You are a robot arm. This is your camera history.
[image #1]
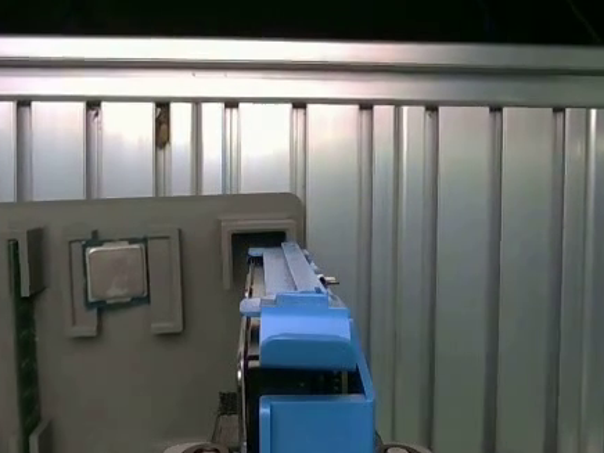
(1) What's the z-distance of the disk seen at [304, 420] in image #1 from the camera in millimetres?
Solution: 105 millimeters
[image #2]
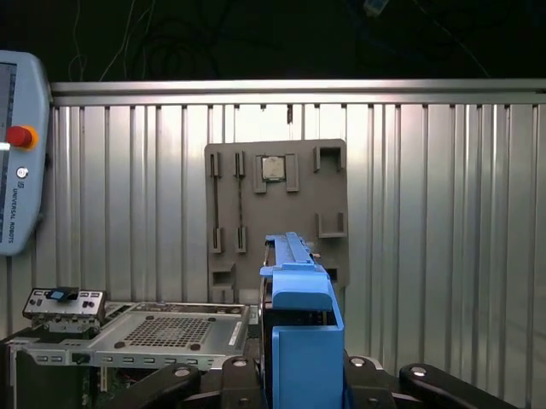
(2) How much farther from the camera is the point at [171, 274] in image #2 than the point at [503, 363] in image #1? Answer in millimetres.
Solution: 167 millimeters
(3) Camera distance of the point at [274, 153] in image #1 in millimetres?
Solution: 323 millimeters
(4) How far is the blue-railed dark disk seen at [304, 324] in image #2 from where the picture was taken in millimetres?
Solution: 108 millimeters
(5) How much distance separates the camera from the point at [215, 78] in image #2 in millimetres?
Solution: 1354 millimeters
